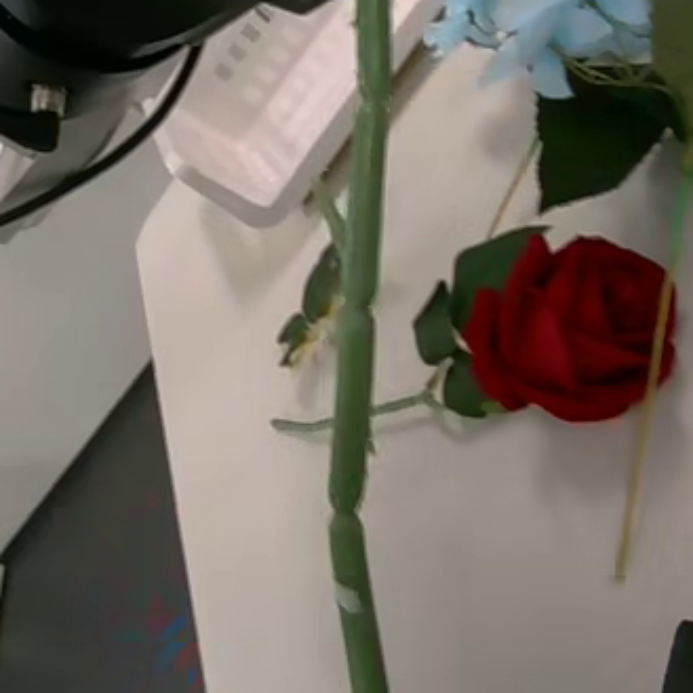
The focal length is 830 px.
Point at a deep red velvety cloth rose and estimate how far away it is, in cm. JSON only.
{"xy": [582, 329], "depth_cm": 32.0}
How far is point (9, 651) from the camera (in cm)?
270.4
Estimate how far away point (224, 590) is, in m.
0.528
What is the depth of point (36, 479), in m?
3.095
